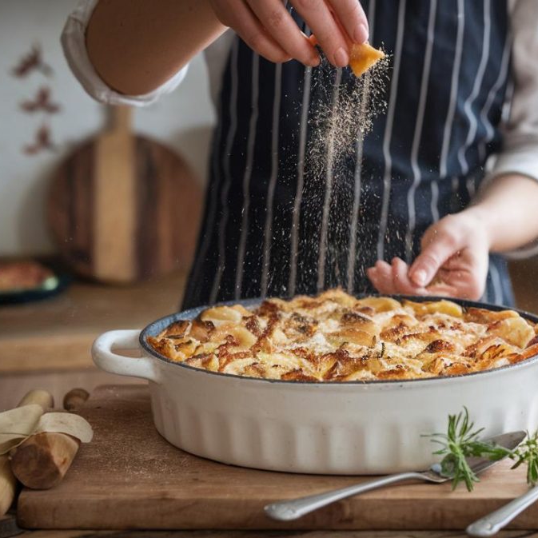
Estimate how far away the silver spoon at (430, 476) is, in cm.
79.1
